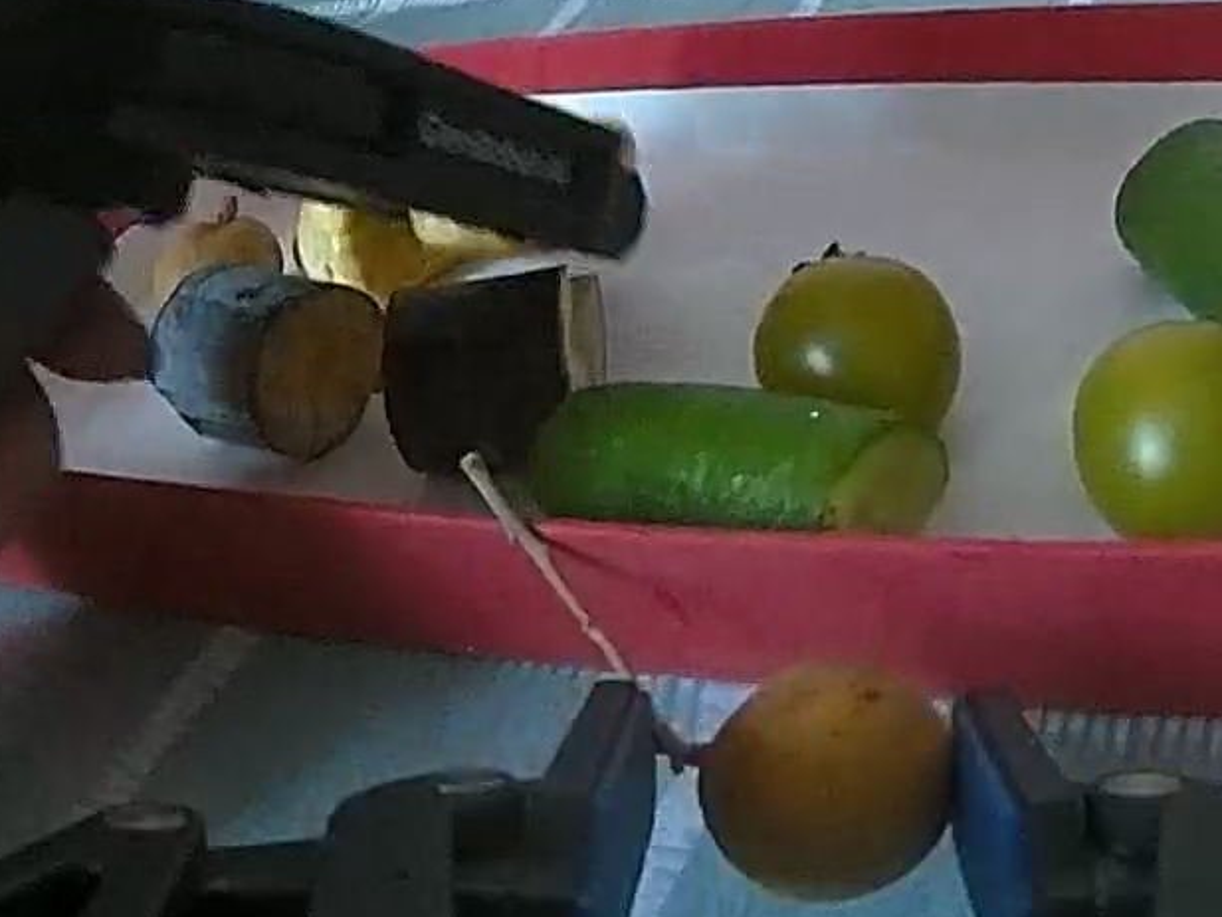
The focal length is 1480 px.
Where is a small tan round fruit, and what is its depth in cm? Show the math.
Position in the image: (824, 787)
Edge pixels: (823, 666), (823, 902)
Size in the image = 902 - 666 = 236 px
Physical size ≈ 2.1 cm
Distance = focal length · physical size / size in the image = 1480 · 2.1 / 236 = 13.2 cm
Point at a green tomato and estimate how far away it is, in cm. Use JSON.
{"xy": [1189, 403], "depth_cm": 21.0}
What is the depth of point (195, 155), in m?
0.172
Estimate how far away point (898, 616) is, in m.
0.193
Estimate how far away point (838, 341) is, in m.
0.244
